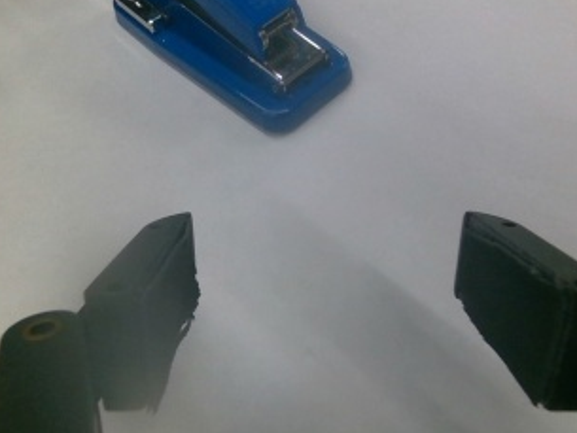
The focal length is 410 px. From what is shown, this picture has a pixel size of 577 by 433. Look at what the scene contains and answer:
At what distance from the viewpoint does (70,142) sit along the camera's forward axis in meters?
0.182

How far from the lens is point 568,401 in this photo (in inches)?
2.71

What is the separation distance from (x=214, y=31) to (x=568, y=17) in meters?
0.161

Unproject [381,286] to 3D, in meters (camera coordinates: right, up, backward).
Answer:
(0.031, -0.023, -0.138)

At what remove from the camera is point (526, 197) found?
0.482ft

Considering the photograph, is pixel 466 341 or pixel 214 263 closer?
pixel 466 341

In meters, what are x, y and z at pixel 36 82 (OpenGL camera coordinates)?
(-0.125, 0.067, -0.203)

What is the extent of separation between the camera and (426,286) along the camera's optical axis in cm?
13.6

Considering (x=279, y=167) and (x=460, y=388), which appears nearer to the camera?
(x=460, y=388)

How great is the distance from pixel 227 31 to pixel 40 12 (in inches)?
5.34

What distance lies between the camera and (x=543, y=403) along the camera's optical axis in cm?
7.0

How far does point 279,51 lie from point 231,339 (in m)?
0.113

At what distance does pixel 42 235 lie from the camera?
16.1 centimetres

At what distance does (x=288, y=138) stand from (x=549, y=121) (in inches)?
4.09

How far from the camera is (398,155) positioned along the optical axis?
0.527ft

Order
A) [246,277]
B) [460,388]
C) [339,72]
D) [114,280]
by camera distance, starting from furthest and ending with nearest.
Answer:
[339,72], [246,277], [460,388], [114,280]

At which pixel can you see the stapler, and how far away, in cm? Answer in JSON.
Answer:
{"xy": [233, 44], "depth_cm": 17.1}

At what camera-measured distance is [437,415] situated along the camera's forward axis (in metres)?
0.119
